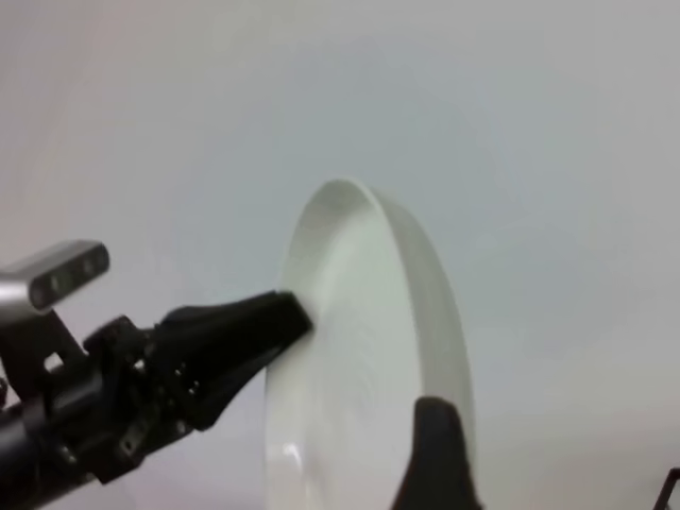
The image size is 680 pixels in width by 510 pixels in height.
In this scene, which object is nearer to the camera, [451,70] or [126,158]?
[451,70]

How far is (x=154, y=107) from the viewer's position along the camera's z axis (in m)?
0.762

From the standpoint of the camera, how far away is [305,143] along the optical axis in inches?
26.34

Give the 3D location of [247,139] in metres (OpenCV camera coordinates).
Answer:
(-0.089, -0.147, 0.707)

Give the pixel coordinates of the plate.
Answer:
(351, 352)

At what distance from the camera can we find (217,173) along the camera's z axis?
0.747 meters

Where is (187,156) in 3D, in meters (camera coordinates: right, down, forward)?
(-0.166, -0.138, 0.761)

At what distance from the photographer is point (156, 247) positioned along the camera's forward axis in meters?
0.843

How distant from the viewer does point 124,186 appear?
834 millimetres

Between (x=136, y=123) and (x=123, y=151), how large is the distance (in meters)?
0.046

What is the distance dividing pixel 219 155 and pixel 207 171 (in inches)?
1.12

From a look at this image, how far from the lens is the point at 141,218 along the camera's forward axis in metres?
0.839

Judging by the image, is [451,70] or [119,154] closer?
[451,70]

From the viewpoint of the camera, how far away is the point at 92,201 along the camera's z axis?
2.875 ft

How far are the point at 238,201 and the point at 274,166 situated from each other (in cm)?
7.2

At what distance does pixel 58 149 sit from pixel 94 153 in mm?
69

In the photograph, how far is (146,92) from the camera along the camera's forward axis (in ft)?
2.497
